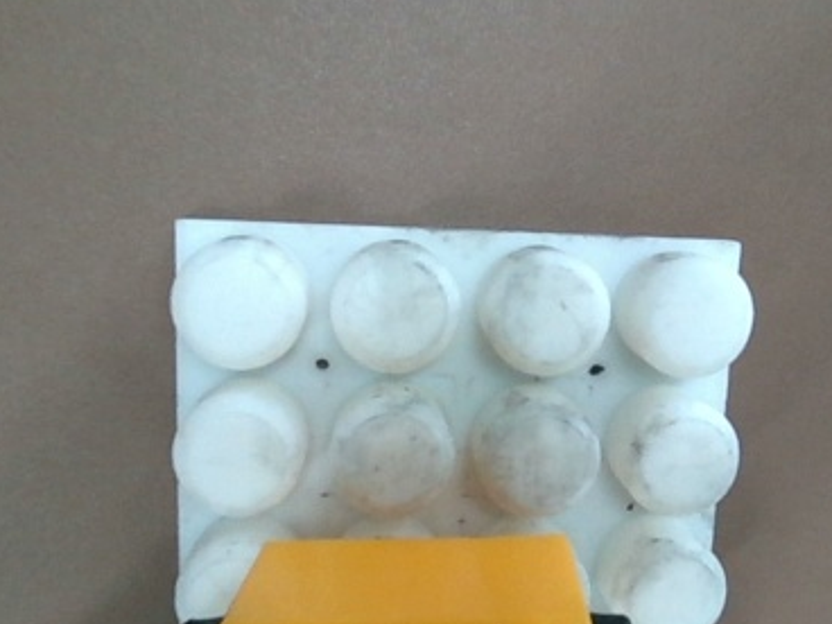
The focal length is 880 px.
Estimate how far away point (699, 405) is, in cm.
19.5
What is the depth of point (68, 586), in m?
0.204
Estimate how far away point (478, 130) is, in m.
0.199
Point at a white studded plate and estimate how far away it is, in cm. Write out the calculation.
Location: (383, 380)
Edges: (172, 449), (732, 473)
Size in the image = sqrt((732 - 172)**2 + (473 - 449)**2) = 561 px
True size ~ 12.1 cm
Depth = focal length * true size / size in the image = 880 * 12.1 / 561 = 19.0 cm
